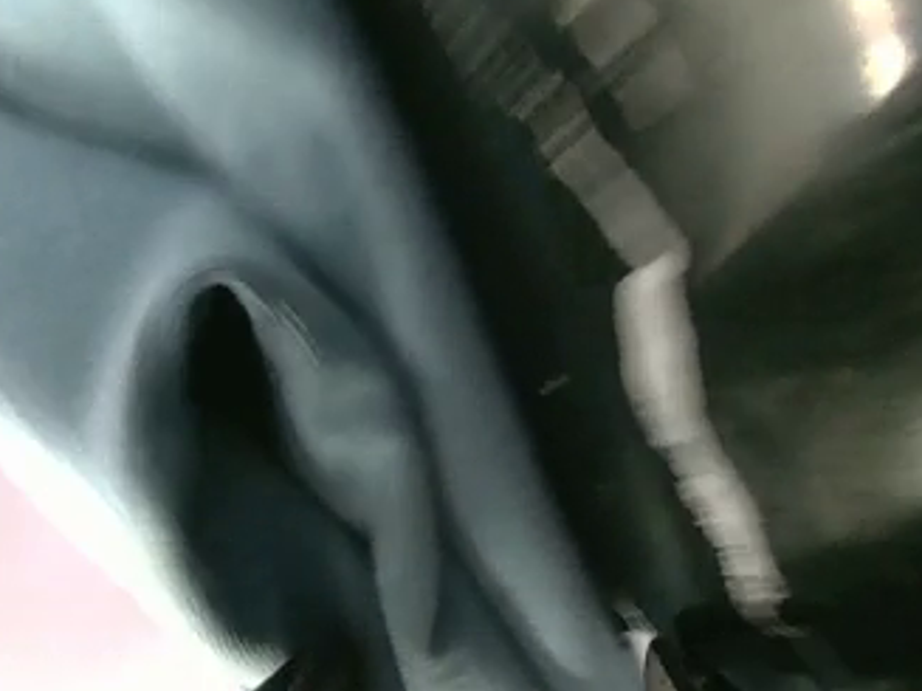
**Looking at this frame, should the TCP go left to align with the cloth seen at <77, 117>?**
Yes.

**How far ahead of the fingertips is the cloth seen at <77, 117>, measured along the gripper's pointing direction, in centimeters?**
Approximately 4.1 cm.

